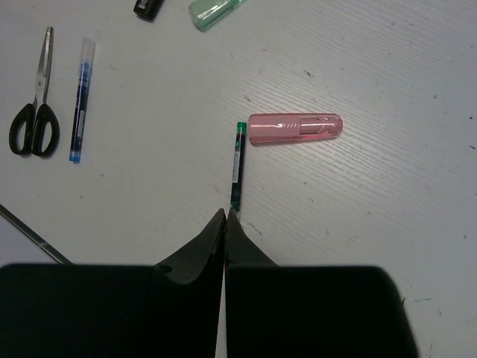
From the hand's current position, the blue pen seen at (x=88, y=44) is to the left.
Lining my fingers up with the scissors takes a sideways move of 23.4 cm left.
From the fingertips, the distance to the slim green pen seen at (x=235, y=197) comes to 12.8 cm.
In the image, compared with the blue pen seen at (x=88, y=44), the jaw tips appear lower.
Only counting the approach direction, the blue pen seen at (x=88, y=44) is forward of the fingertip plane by 25.4 cm.
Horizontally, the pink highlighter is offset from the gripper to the right.
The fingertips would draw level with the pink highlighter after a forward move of 12.6 cm.
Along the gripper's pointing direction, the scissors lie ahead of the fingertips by 19.0 cm.
